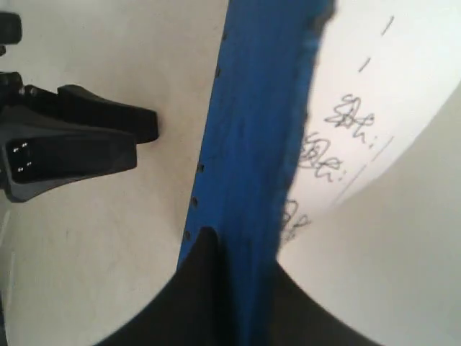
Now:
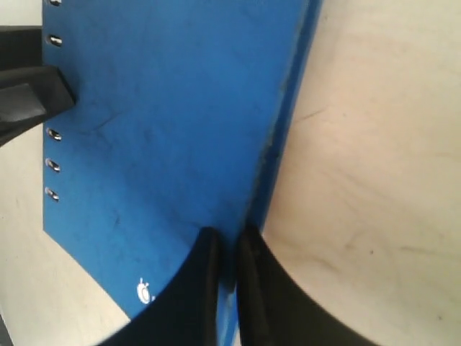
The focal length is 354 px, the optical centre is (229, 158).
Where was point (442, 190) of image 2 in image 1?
out of view
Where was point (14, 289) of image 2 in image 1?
[28, 316]
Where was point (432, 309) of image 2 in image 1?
out of view
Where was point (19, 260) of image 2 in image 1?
[44, 291]
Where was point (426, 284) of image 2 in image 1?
out of view
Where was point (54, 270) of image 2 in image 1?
[87, 315]
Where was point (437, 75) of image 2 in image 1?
out of view
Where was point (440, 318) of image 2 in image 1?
out of view
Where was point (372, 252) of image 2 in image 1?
out of view
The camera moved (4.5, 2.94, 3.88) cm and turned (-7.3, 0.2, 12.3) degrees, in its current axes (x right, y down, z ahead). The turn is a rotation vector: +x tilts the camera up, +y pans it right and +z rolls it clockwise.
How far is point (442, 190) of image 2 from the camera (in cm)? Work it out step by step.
Same point in image 1: out of view, so can't triangulate
Depth by eye ≈ 8.0 cm
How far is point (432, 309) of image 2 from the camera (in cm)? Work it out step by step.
Same point in image 1: out of view, so can't triangulate
Depth by eye ≈ 8.5 cm
